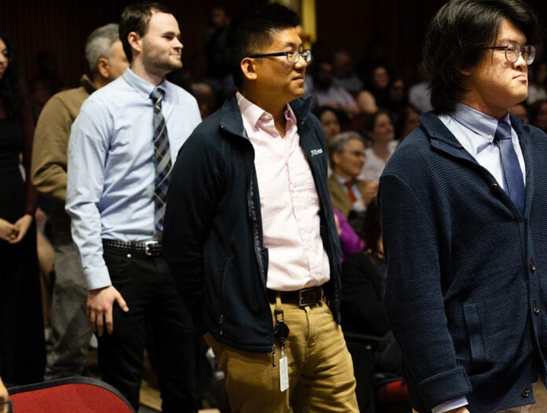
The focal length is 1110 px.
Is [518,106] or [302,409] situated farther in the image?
[518,106]

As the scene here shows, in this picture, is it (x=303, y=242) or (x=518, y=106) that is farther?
(x=518, y=106)

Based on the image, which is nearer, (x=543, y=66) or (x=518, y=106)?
(x=518, y=106)

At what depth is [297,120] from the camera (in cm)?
288

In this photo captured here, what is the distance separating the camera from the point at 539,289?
2.17m

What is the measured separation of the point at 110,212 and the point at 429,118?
1386 millimetres

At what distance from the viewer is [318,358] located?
2.78m

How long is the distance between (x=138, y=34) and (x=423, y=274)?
157cm

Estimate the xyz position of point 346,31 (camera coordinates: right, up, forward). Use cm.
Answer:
(99, 238, 1520)

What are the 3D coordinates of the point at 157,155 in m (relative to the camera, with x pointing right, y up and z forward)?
(-0.35, 0.15, 3.35)

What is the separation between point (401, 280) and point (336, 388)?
29.6 inches

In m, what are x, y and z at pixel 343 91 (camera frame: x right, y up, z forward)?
(0.69, 1.13, 10.94)

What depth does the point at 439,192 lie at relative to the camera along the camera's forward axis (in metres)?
2.11

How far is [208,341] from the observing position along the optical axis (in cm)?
284

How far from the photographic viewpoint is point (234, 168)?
271 centimetres

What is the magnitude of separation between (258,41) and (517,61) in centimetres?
82

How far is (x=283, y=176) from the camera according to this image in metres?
2.77

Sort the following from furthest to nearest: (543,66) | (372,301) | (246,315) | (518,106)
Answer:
(543,66)
(518,106)
(372,301)
(246,315)

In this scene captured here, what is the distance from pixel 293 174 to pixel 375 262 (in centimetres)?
167

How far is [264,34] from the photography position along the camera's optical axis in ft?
9.10

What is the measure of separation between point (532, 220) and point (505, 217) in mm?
76

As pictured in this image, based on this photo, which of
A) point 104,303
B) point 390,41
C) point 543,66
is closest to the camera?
point 104,303

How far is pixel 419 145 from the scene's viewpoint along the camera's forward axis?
84.9 inches
